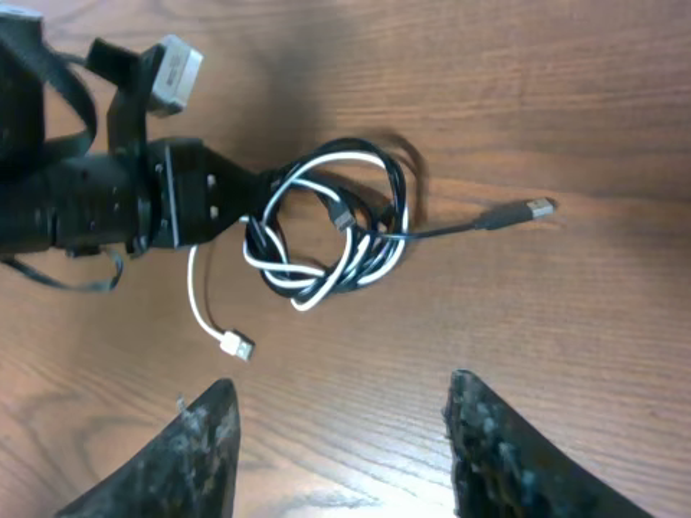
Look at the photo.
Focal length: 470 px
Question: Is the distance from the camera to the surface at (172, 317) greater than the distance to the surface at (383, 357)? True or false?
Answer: True

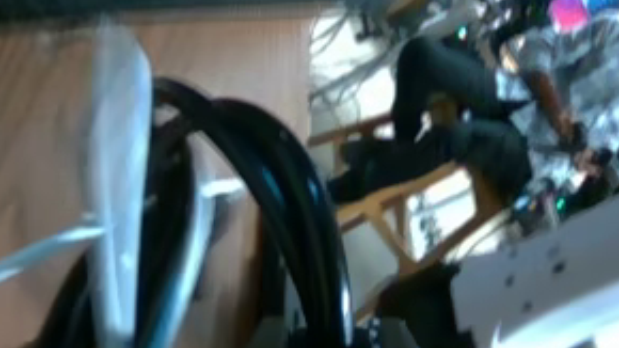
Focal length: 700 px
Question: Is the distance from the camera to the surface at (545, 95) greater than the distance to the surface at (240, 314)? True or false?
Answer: True

